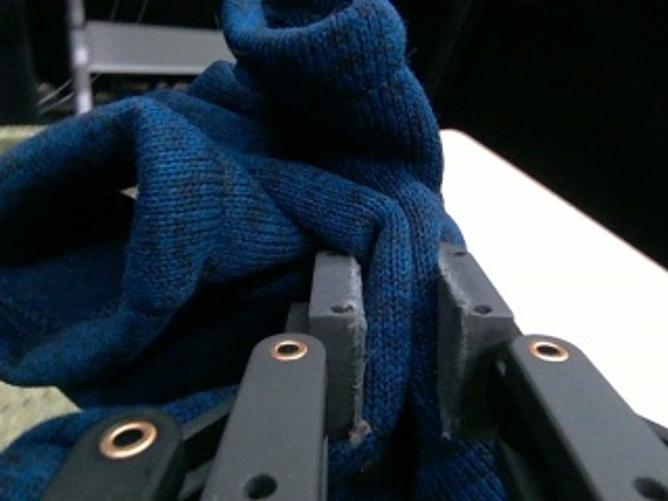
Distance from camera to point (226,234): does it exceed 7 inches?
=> Nope.
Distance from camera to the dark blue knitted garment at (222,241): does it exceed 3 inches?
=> Yep.
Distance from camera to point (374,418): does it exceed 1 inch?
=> Yep.
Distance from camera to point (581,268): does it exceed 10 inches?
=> Yep.
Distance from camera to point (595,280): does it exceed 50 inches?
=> Nope.
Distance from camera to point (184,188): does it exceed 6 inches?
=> Nope.
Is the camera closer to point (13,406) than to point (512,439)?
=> Nope.
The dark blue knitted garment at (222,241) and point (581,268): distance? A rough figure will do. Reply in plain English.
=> The distance is about 22 inches.
